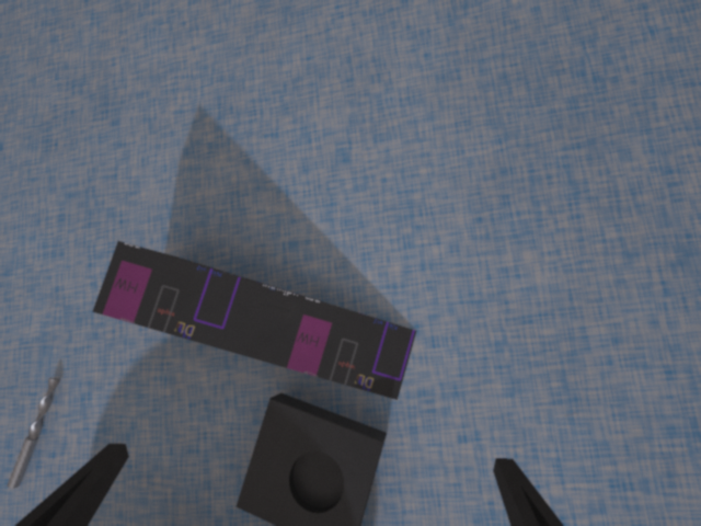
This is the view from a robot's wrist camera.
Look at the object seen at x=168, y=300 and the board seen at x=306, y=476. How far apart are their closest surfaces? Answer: Approx. 19 millimetres
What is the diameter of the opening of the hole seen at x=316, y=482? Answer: Approx. 30 millimetres
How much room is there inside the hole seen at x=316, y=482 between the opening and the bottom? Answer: Approx. 7 millimetres
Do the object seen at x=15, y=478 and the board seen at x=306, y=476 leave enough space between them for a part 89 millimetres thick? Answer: Yes
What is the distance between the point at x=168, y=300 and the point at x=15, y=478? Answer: Approx. 173 millimetres
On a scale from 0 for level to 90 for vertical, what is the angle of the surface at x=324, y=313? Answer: Approx. 17°
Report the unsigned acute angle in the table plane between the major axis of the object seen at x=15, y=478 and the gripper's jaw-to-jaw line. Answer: Approx. 73°
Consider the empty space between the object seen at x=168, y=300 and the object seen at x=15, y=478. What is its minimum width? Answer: Approx. 81 millimetres
